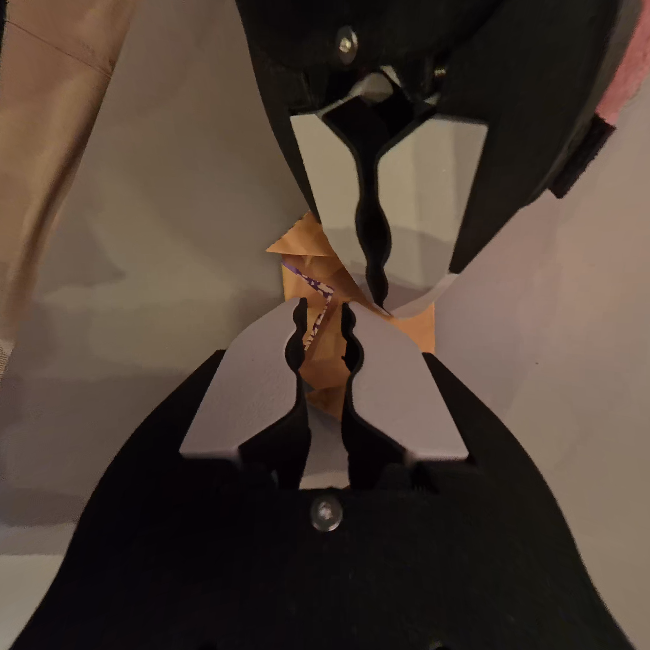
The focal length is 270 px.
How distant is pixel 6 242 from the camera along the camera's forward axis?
18.4cm

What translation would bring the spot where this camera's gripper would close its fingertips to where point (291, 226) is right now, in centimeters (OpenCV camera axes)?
(-1.8, -4.2, 0.3)

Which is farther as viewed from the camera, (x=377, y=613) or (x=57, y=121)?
(x=57, y=121)

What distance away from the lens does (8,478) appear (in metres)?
0.175

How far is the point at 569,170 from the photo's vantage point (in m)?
0.075

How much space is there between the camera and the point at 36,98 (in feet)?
0.539

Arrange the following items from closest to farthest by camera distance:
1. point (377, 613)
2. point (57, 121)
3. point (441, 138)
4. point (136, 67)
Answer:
1. point (377, 613)
2. point (441, 138)
3. point (136, 67)
4. point (57, 121)

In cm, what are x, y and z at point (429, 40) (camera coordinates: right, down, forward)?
(1.9, -5.2, 5.0)

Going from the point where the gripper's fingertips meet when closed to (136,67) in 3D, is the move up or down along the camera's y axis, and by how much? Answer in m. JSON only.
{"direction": "up", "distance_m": 0.126}

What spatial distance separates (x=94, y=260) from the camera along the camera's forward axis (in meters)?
0.157

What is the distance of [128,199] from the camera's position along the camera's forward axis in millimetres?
152

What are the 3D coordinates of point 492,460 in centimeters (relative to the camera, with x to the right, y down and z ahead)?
(3.8, 3.1, 6.2)

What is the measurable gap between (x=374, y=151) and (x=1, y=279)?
265mm

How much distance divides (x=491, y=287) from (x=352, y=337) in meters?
0.089

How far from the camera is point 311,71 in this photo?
0.240 feet

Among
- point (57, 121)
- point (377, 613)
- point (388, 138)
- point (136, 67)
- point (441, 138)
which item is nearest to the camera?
point (377, 613)

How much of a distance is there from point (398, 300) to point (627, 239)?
0.122 metres

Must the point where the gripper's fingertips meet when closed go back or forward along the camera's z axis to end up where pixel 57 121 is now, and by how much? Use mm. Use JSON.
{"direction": "forward", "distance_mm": 26}

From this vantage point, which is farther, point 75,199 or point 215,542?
point 75,199

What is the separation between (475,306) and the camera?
0.466ft

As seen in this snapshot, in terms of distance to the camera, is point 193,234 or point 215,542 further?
point 193,234

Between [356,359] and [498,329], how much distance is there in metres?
0.092

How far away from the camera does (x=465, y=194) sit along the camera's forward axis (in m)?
0.066

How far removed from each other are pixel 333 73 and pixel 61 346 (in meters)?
0.201

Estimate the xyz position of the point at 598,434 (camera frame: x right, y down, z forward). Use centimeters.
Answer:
(14.2, 5.7, 14.2)

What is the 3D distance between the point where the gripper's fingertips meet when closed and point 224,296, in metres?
0.058

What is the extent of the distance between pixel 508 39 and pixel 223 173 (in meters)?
0.137
